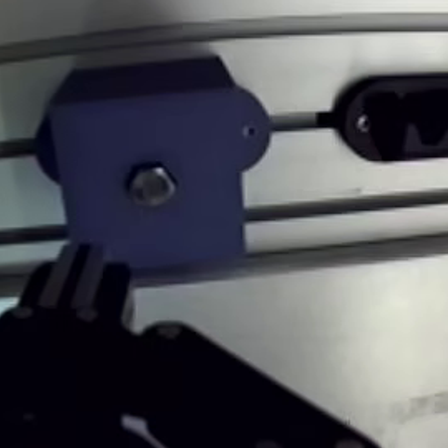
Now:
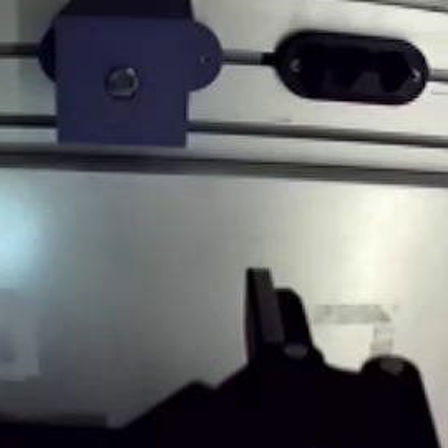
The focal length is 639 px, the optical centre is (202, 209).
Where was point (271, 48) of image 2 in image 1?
[328, 106]
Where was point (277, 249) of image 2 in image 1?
[363, 346]
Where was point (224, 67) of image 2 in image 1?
[274, 137]
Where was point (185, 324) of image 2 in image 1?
hidden
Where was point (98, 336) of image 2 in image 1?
out of view
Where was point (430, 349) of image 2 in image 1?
out of view
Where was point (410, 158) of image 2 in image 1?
out of view
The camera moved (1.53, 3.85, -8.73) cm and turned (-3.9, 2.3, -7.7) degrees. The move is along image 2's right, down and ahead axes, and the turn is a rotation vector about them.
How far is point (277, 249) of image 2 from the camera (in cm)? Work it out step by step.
Match in image 1: (363, 346)
Lens distortion: too large to triangulate
Depth by eye ≈ 46.8 cm
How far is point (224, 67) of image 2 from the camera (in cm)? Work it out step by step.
Match in image 1: (274, 137)
Lens distortion: small
With the camera's turn undone = (274, 137) rotated by (3.9, -2.3, 7.7) degrees = (261, 102)
Parallax in x = 261 - 224 = 37 px
Pixels from centre = 261 - 202 = 59 px
Depth = (focal length * move right - pixels from centre * move ahead) / parallax = (639 * 1.53 - 59 * (-8.73)) / 37 = (977.67 - (-515.07)) / 37 = 1492.74 / 37 = 40.3 cm
